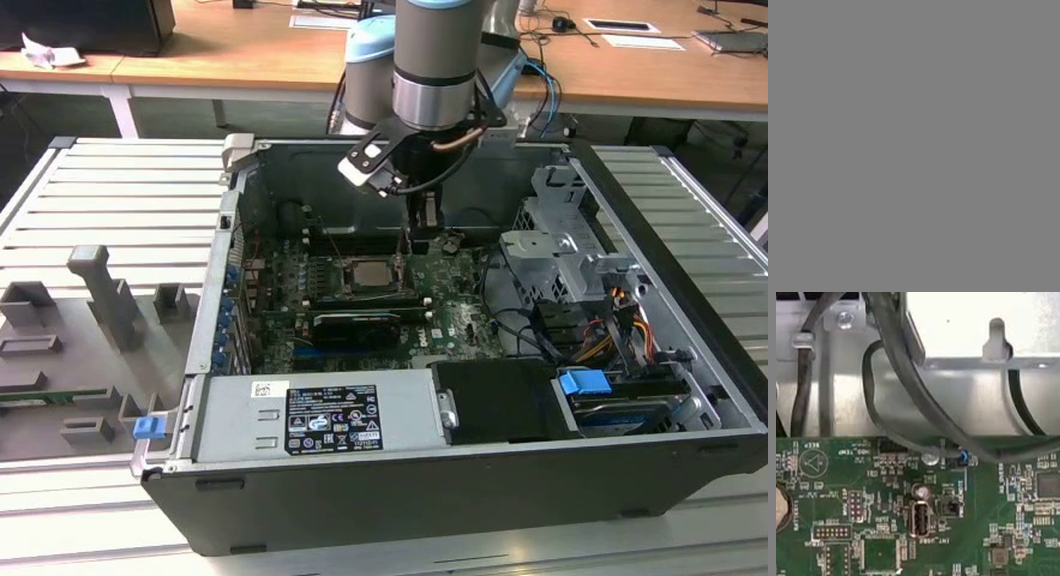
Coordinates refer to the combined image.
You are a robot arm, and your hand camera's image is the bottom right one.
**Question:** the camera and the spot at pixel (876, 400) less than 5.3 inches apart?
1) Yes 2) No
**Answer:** 2

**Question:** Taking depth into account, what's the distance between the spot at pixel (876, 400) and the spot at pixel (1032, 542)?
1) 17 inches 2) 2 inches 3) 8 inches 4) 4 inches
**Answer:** 4

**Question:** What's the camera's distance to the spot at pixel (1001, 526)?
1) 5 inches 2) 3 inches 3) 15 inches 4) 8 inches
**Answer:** 4

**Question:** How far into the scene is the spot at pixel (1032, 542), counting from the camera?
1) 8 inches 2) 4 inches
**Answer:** 1

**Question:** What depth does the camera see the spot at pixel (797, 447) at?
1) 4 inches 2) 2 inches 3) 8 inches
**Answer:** 3

